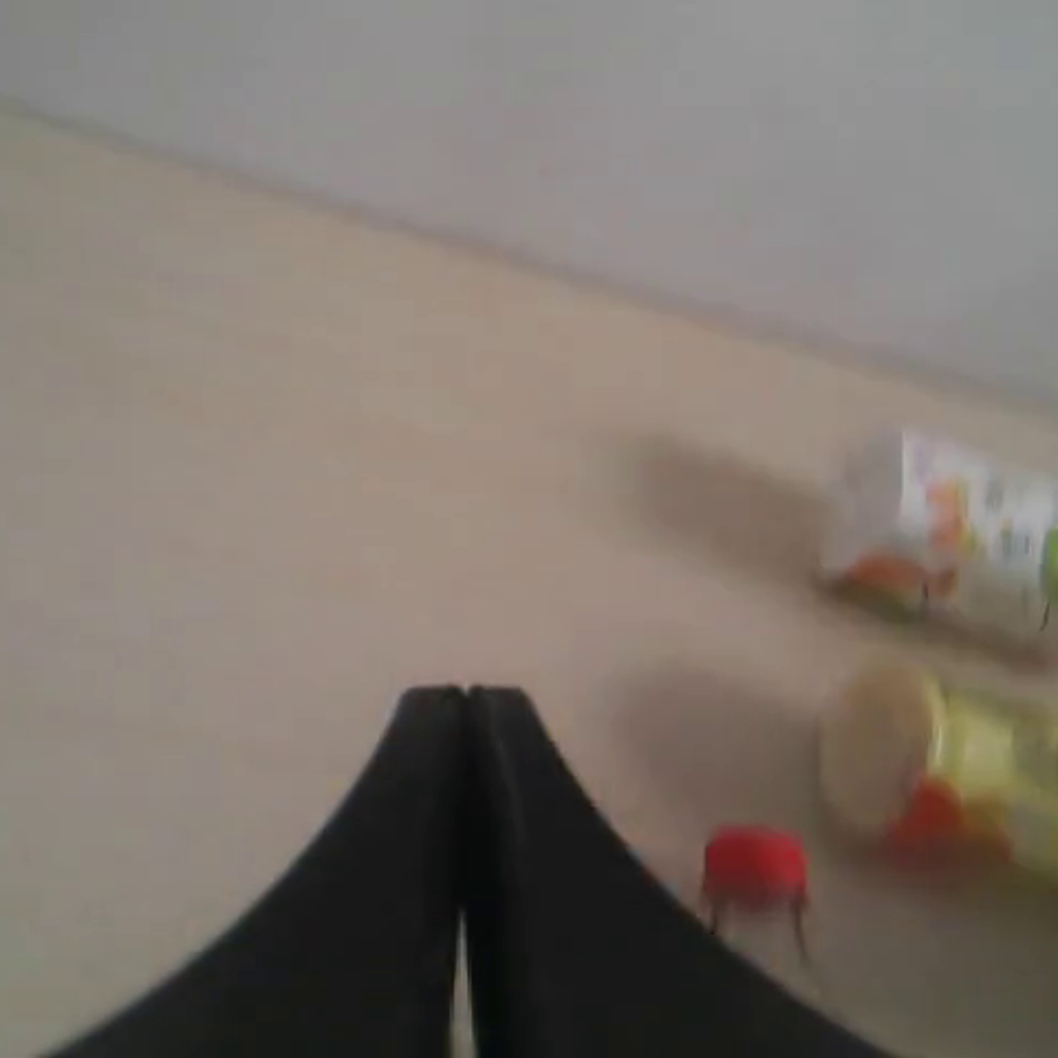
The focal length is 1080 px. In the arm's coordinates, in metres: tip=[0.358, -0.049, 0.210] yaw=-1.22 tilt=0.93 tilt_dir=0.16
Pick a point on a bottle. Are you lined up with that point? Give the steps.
Bottle: pixel (944, 534)
Where the gripper would land if it went straight down: (265, 1000)
Error right in the image ≈ 0.238 m
Error up in the image ≈ 0.165 m
Image right, in the arm's axes = (cos(yaw), sin(yaw)) = (cos(-1.22), sin(-1.22)) = (0.344, -0.939)
Image up, in the arm's axes = (-sin(yaw), cos(yaw)) = (0.939, 0.344)
Move = error right * image right + error up * image up = 0.238 * (0.344, -0.939) + 0.165 * (0.939, 0.344) = (0.237, -0.167) m
Goal = tip + move = (0.358, -0.049) + (0.237, -0.167) = (0.595, -0.216) m
Distance to move = sqrt(0.237^2 + (-0.167)^2) = 0.290 m
Lined up (within 0.02 m)? 0.290 >= 0.02, so no
